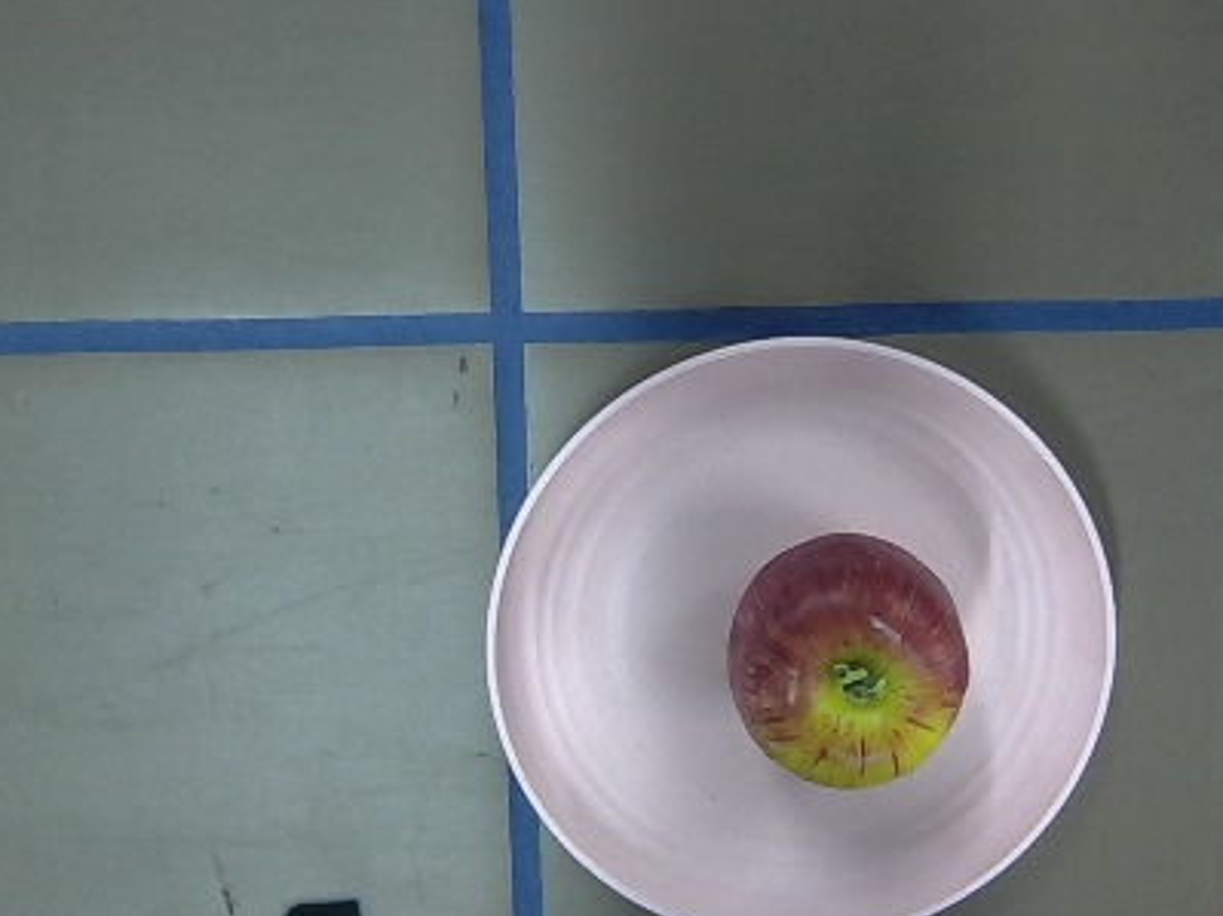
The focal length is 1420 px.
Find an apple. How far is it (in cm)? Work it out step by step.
Position in the image: (844, 644)
Edges: (847, 534), (847, 785)
Size in pixels = 785 − 534 = 251 px
Actual size ≈ 7.3 cm
Depth = focal length × actual size ÷ size in pixels = 1420 × 7.3 ÷ 251 = 41.3 cm
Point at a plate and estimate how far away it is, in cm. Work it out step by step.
Position in the image: (755, 445)
Edges: (488, 640), (1114, 640)
Size in pixels = 1114 − 488 = 626 px
Actual size ≈ 19.9 cm
Depth = focal length × actual size ÷ size in pixels = 1420 × 19.9 ÷ 626 = 45.1 cm
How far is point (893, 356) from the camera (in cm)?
43.5
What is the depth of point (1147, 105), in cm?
45.0
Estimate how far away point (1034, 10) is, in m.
0.445
